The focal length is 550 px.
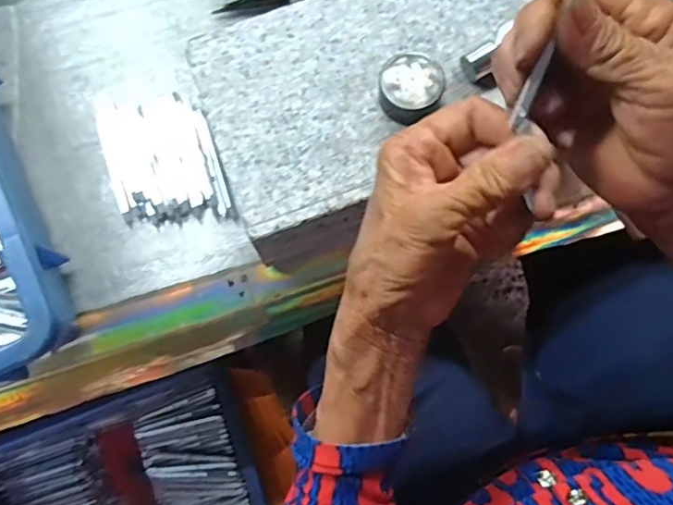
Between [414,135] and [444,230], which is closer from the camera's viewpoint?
[444,230]

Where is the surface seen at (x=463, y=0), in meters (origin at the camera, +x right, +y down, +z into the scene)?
(0.083, -0.164, 0.360)

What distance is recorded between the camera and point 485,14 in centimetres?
35.7

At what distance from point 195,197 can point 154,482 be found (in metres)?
0.33

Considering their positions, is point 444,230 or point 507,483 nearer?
point 444,230

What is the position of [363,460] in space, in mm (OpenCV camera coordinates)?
(13, 96, 253)

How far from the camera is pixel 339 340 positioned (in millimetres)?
248

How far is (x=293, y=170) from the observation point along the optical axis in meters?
0.34

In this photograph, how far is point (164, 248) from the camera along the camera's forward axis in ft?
1.34

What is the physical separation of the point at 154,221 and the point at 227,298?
0.254 ft

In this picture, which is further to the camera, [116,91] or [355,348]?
[116,91]

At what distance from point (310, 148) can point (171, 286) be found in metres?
0.15

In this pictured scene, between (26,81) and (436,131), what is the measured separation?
363 millimetres

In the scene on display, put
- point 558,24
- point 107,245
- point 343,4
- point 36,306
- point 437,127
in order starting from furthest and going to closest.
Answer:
point 107,245 → point 343,4 → point 36,306 → point 437,127 → point 558,24

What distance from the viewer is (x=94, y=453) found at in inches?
24.61

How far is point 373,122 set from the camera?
13.45 inches

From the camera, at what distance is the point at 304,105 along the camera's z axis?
34.7cm

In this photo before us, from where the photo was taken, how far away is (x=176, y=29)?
44.9cm

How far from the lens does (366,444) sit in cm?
25.4

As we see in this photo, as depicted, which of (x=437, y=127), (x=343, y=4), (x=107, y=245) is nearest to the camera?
(x=437, y=127)

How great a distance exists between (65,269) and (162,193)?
8.6 centimetres

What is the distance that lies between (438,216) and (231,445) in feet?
1.49

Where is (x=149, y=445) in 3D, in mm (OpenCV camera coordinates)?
(-195, 203, 586)
